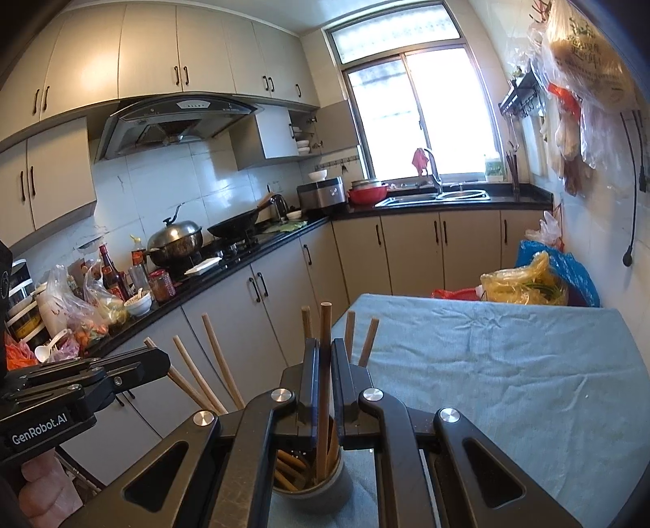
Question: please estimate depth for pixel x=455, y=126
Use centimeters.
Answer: ~143.2 cm

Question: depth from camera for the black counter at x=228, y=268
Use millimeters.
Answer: ~1015 mm

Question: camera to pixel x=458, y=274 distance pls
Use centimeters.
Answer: ~134.6 cm

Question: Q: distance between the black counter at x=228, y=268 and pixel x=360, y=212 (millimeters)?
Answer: ~912 mm

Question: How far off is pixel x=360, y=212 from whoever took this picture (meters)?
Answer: ~1.528 m

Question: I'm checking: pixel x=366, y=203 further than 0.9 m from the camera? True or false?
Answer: True

